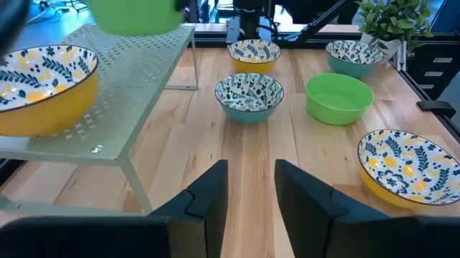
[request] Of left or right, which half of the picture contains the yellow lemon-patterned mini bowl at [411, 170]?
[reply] Right
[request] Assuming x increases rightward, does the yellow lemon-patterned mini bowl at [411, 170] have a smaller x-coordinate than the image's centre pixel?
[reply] No
